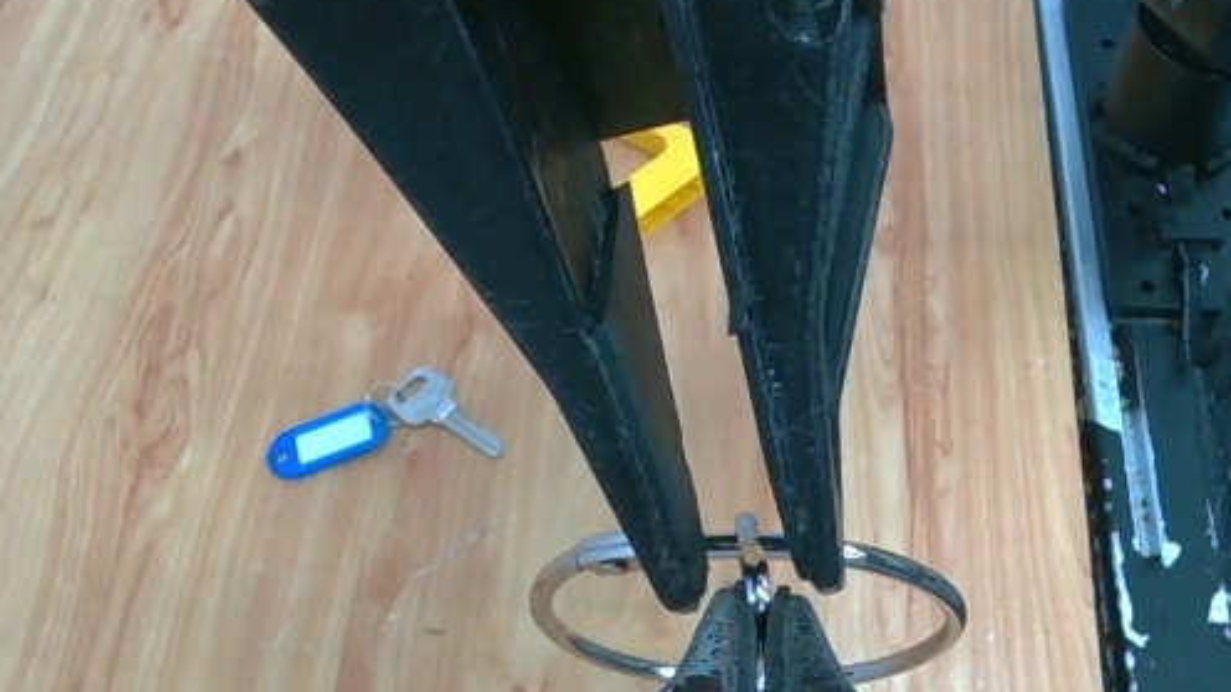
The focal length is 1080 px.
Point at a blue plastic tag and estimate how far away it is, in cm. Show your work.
Pixel: (348, 430)
Edge pixels: (268, 464), (389, 417)
Apparent size = sqrt((389 - 268)^2 + (464 - 417)^2) = 130 px
True size ≈ 4.9 cm
Distance from the camera = focal length * true size / apparent size = 1080 * 4.9 / 130 = 40.7 cm
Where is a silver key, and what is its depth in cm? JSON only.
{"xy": [423, 398], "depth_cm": 42.4}
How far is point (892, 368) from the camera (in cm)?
43.8
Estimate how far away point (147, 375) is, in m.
0.431
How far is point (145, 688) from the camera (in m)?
0.377
